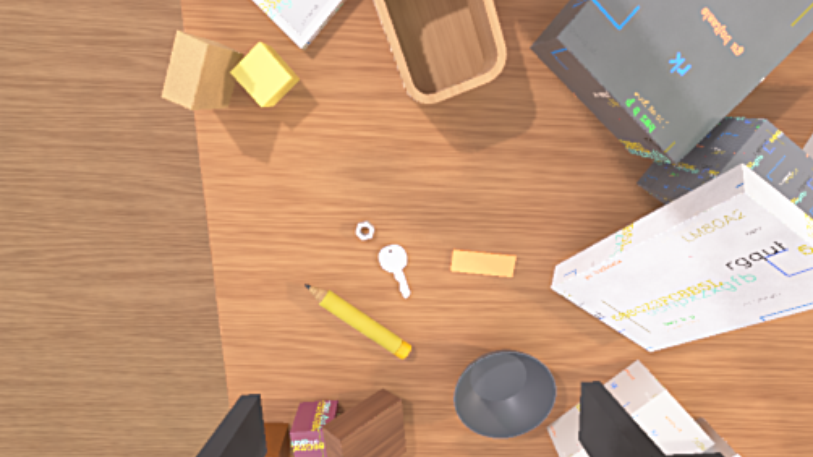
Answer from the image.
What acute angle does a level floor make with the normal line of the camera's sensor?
Approximately 74 deg
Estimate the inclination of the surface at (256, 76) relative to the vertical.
Approximately 90 deg
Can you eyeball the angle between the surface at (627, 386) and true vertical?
Approximately 0 deg
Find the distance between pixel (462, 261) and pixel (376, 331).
Approximately 11.7 cm
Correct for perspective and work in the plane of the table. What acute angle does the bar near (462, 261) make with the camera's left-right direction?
Approximately 7 deg
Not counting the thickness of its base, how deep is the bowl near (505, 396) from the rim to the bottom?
Approximately 3.6 cm
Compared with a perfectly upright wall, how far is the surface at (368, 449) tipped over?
Approximately 46 deg
